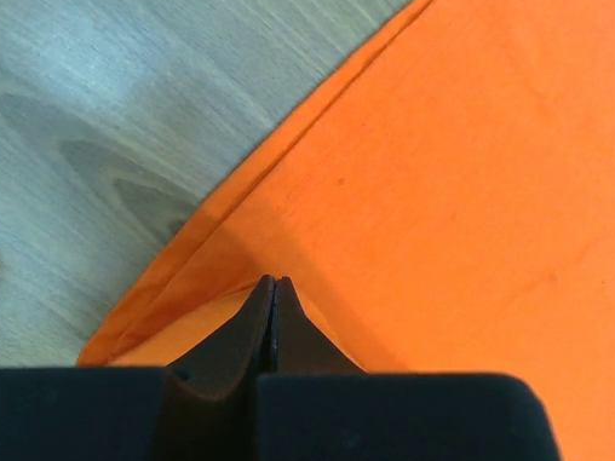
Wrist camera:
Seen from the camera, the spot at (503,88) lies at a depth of 233mm.
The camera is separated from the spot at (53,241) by 182mm.
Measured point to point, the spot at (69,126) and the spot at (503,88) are 197mm apart.
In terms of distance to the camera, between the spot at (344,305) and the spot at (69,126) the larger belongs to the spot at (344,305).
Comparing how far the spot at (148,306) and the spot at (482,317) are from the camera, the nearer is the spot at (148,306).
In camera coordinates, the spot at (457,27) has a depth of 218mm.
